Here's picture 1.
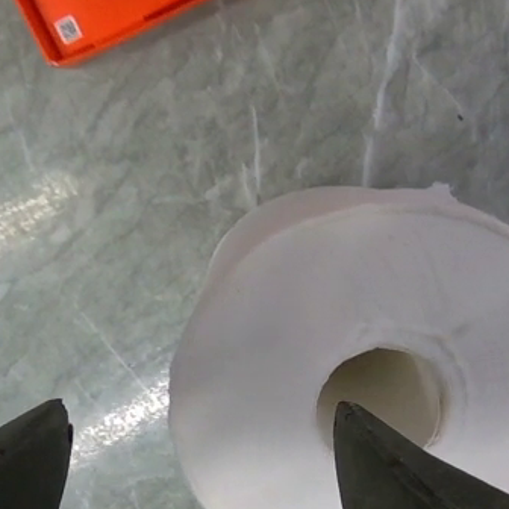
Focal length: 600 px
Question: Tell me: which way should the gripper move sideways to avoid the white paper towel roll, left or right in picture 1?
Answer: left

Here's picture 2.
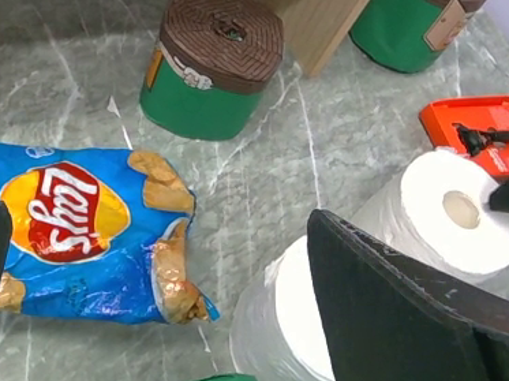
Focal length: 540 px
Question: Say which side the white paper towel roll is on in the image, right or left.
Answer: right

